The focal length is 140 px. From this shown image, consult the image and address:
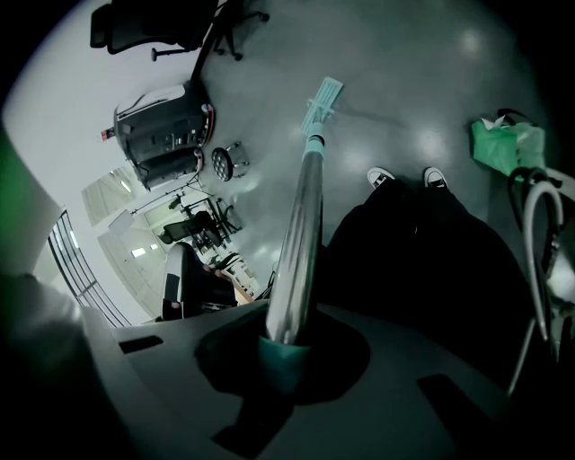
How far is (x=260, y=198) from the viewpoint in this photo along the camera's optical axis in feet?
4.751

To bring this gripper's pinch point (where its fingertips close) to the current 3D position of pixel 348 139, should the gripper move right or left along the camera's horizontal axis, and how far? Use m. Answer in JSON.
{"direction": "right", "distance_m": 0.339}

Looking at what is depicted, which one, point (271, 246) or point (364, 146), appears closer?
point (364, 146)

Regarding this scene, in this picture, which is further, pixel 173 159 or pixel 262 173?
pixel 173 159

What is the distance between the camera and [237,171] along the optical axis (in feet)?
4.794

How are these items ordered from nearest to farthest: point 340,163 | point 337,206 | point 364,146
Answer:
point 364,146 → point 340,163 → point 337,206

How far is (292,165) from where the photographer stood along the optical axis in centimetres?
96.1

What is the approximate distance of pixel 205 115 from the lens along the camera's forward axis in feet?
3.651

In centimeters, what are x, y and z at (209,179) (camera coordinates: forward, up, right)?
(214.4, 92.2, -139.1)

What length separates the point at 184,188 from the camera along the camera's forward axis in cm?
209.1

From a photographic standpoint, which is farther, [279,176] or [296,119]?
[279,176]

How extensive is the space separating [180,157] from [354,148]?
242.3 centimetres

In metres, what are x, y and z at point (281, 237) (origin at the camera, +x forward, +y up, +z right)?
(1.569, -0.079, -0.071)

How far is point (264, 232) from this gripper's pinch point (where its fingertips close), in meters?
1.701

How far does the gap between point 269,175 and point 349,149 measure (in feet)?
2.410

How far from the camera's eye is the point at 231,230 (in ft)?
8.049

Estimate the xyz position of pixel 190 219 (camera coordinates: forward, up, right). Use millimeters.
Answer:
(1861, 176, -1534)

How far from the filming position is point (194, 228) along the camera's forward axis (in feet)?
5.855

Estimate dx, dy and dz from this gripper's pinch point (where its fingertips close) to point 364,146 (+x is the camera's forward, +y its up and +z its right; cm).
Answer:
(49.0, 49.9, 41.3)

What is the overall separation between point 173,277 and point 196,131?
1.892 metres

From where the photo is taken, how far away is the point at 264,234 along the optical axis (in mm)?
1823

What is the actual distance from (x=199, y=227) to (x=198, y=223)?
0.273ft

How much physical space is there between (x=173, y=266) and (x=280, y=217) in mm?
1254

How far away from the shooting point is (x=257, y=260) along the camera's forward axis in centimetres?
258.8

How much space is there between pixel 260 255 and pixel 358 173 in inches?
78.44

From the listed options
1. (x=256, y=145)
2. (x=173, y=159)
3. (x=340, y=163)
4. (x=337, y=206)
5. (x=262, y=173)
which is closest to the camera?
(x=340, y=163)

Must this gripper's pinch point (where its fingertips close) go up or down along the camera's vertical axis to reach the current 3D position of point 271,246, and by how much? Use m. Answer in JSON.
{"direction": "down", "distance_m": 0.166}
